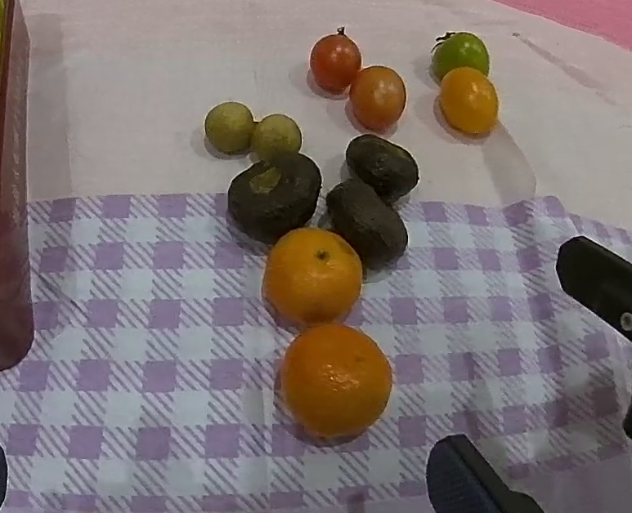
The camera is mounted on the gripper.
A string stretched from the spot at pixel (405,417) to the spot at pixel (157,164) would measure sixteen centimetres.
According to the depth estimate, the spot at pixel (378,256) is twenty-one centimetres from the camera.
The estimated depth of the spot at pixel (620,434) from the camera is nineteen centimetres.
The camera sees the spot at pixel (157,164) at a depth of twenty-three centimetres.
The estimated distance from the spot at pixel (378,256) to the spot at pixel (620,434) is fourteen centimetres.
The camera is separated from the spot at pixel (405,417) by nineteen centimetres.
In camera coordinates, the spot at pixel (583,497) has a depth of nineteen centimetres.
